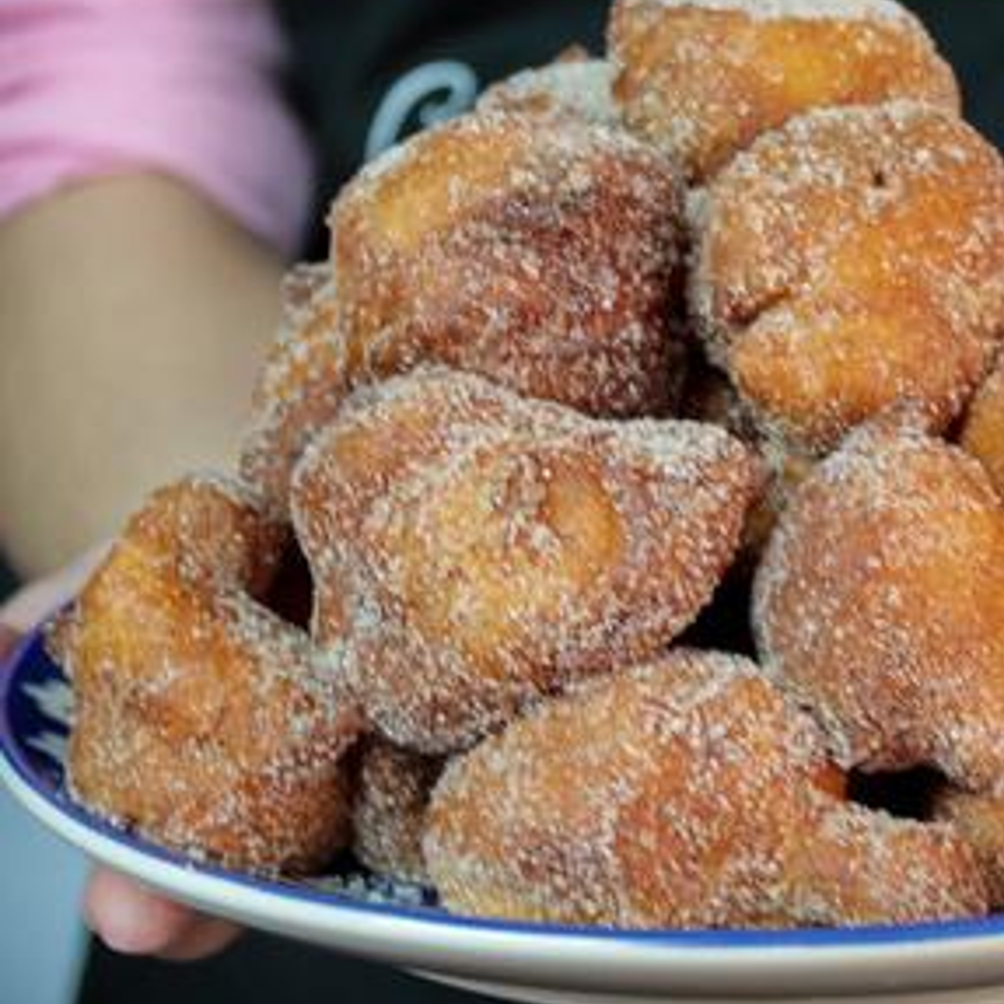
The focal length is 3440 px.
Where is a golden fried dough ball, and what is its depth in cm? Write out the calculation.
Location: (676, 813)
Edges: (439, 792), (970, 855)
Size in the image = √((970 - 439)² + (855 - 792)²) = 535 px
Real size ≈ 8.2 cm
Distance from the camera = focal length × real size / size in the image = 3440 × 8.2 / 535 = 52.7 cm
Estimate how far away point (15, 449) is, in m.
0.79
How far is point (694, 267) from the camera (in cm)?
56.7
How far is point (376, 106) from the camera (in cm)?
78.5
